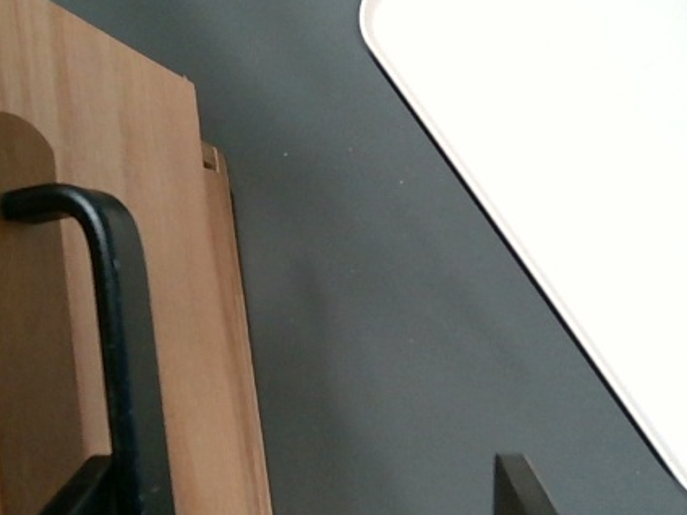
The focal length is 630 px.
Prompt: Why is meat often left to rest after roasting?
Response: Resting helps the meat keep more of its juices when it is cut.

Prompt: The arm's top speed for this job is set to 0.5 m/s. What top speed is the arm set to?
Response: The arm's top speed is set to 0.5 m/s.

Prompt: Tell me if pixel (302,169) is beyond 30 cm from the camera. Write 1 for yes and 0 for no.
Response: 1

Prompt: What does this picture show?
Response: It shows a light wooden piece with a black handle beside a dark grey surface, with part of a white, round-cornered object at the upper right.

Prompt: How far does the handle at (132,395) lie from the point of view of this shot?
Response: 13.7 cm.

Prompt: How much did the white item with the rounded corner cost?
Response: Can't tell from the photo.

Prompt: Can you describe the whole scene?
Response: A plain dark grey surface fills the middle of the view, with a few tiny pale specks on it. On the left is a light wooden piece fitted with a black handle, and on the right is a bright white object with a rounded corner. A small dark shape pokes in at the bottom edge.

